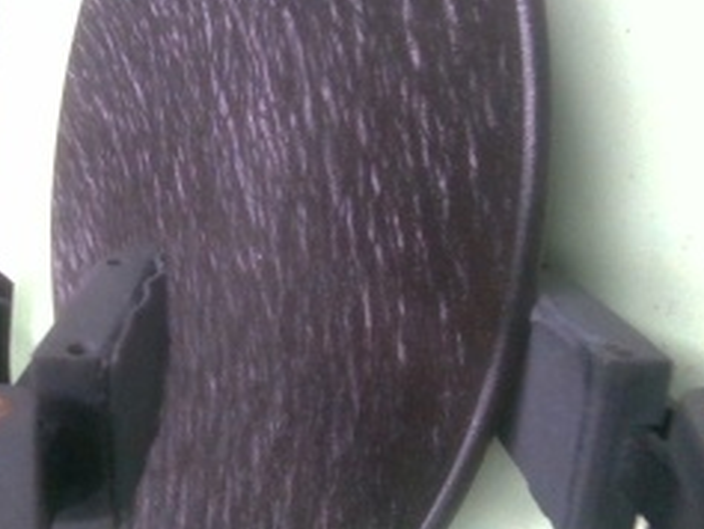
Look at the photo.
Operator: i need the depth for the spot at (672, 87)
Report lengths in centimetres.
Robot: 9.5 centimetres
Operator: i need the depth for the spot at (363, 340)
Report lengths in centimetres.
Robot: 10.2 centimetres
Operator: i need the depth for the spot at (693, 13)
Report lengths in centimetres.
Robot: 9.2 centimetres
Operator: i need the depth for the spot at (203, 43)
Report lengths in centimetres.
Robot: 16.4 centimetres
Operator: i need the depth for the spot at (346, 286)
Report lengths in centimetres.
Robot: 12.3 centimetres
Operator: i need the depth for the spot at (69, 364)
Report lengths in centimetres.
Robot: 6.9 centimetres
